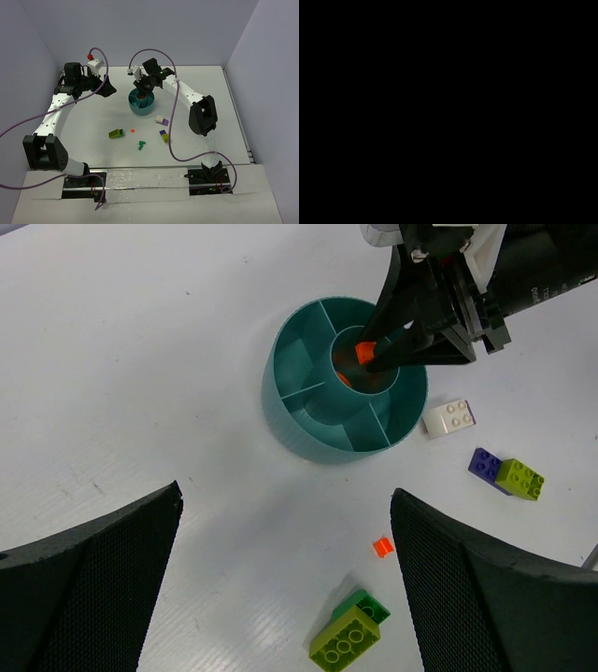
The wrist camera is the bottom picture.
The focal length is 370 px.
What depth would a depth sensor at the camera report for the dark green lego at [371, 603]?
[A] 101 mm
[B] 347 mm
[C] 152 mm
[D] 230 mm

B

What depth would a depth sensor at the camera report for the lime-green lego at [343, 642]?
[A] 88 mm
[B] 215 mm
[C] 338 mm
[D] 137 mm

C

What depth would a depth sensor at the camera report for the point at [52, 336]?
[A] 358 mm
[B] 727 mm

A

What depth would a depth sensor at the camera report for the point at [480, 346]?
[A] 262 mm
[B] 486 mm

B

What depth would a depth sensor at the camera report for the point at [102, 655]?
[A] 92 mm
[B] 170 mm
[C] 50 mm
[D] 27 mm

A

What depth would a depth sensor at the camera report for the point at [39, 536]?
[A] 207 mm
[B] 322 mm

B

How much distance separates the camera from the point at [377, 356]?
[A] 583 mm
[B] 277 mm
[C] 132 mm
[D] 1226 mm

B

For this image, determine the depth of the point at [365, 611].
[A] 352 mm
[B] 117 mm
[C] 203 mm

A

